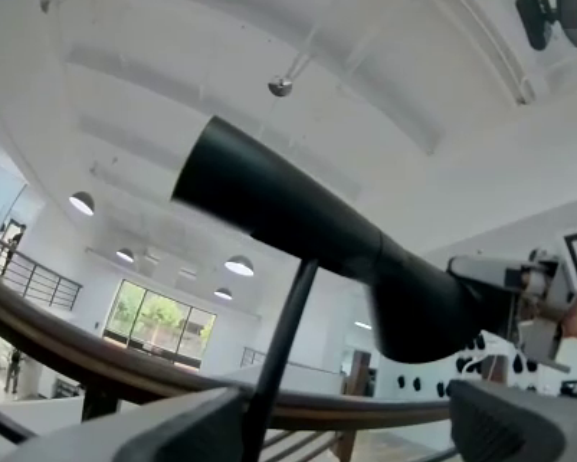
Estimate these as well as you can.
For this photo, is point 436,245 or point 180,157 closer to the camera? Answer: Point 436,245
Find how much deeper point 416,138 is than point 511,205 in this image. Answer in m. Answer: 1.19 meters
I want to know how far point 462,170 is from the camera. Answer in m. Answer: 2.01 meters
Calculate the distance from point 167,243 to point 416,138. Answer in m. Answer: 6.91 meters
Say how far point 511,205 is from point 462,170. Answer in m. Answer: 0.88 meters
